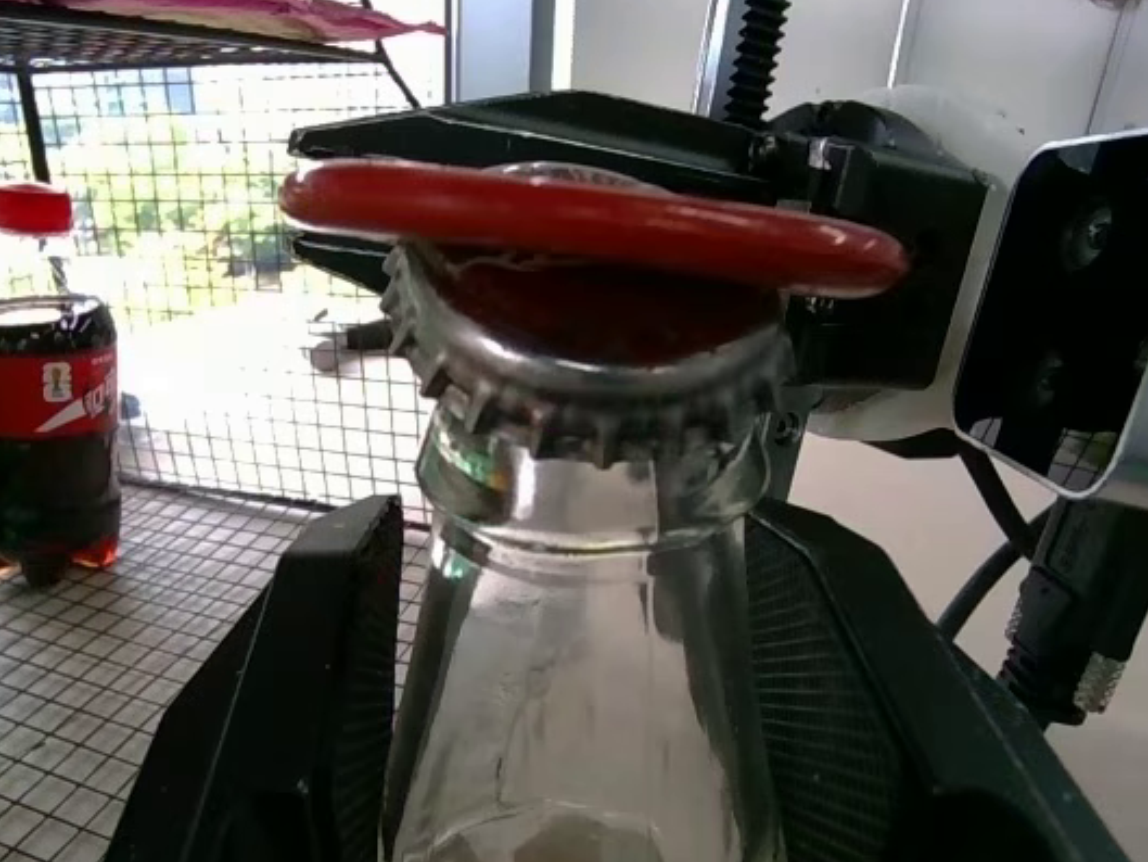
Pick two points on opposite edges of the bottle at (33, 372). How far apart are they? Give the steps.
Real size ≈ 15.7 cm
Edge pixels: (28, 184), (39, 584)
Size in the image = √((39 − 28)² + (584 − 184)²) = 400 px
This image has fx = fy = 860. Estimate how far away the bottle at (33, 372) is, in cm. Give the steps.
Distance = focal length × real size ÷ size in the image = 860 × 15.7 ÷ 400 = 33.8 cm
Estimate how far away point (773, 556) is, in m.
0.084
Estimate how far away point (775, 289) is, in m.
0.071
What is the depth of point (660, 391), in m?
0.068
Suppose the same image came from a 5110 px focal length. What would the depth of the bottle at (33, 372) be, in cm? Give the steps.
Distance = focal length × real size ÷ size in the image = 5110 × 15.7 ÷ 400 = 200.6 cm
